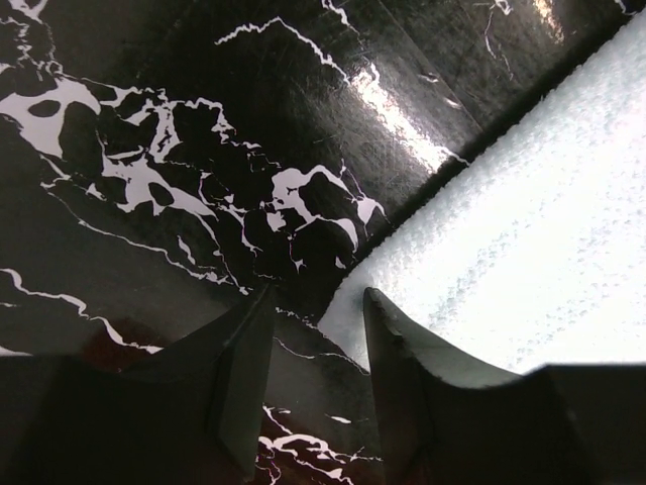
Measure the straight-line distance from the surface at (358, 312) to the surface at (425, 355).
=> 8.1 centimetres.
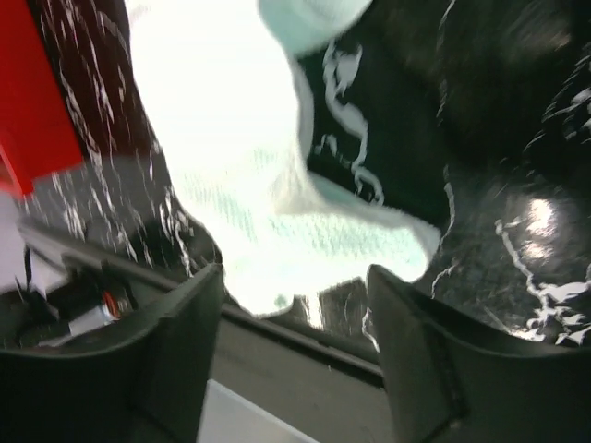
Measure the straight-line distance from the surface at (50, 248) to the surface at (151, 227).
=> 38.7 centimetres.
